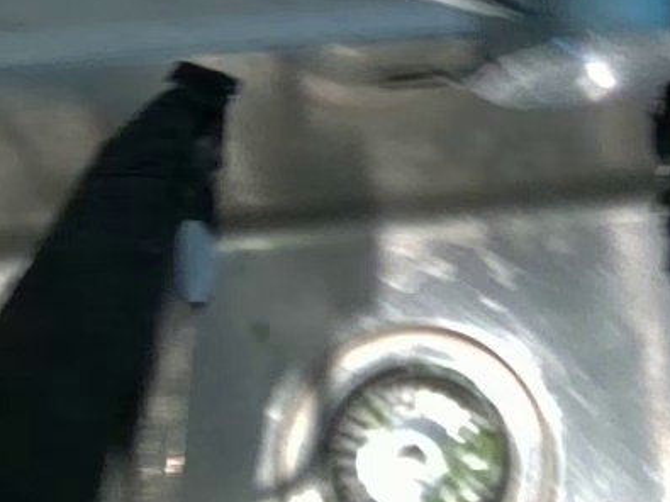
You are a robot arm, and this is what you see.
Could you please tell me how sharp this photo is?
Quite blurry, with visible motion blur.
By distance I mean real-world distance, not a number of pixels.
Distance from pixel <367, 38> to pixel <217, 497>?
~243mm.
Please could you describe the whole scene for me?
The photo looks down into a shiny metal sink, with a round drain near the bottom that has some green bits in it. A long black object, probably part of the gripper, reaches in from the left, with a small pale piece beside it. A bluish surface runs along the top, and a shiny, pale object with a bright glint sits at the upper right.
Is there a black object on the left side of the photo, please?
Yes, a long black object extends up from the lower left.
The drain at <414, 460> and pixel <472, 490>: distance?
~27mm.
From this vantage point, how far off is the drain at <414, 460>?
~463mm.
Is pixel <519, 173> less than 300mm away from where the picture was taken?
No.
